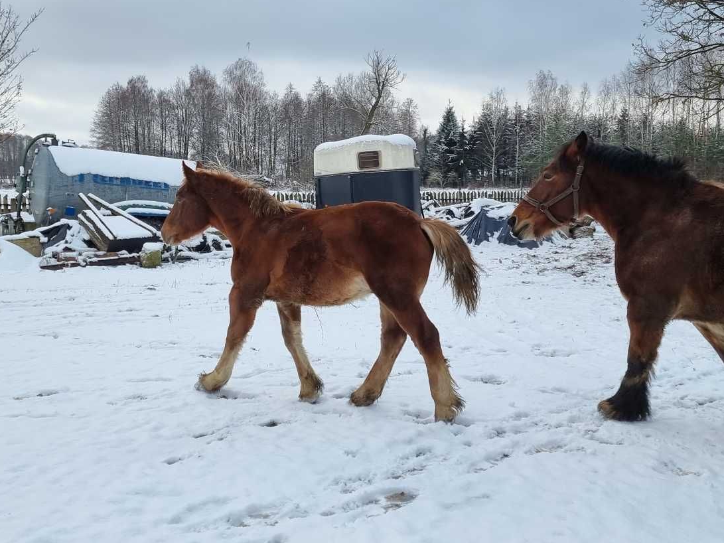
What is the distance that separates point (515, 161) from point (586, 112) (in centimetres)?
979

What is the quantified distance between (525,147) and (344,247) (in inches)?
2479

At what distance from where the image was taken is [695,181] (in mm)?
4255

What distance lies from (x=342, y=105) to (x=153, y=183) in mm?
43763

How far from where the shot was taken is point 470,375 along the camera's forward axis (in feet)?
18.1

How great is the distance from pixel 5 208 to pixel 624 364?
24035 mm

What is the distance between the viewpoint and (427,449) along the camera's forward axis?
375cm

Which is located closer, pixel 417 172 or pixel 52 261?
pixel 52 261

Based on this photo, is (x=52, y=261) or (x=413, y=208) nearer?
(x=52, y=261)

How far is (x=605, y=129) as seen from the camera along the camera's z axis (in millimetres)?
51892

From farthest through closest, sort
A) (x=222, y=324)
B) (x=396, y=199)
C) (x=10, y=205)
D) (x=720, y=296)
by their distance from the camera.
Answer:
(x=10, y=205), (x=396, y=199), (x=222, y=324), (x=720, y=296)

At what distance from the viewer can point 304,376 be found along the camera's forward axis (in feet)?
15.8

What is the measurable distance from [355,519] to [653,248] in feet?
8.91

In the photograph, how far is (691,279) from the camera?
3854mm

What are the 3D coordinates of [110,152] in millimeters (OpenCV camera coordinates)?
(-8994, -4256, 20893)

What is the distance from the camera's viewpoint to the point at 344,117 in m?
64.5

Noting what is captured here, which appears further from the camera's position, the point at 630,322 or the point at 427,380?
the point at 427,380

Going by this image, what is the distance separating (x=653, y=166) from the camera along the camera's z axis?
434 centimetres

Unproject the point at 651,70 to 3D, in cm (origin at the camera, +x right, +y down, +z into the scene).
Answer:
(760, -527, 1540)

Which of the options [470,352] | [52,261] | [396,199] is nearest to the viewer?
[470,352]

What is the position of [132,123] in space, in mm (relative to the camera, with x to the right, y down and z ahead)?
(-26632, -17194, 67797)

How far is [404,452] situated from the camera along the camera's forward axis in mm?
3708

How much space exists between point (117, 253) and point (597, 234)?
47.9ft
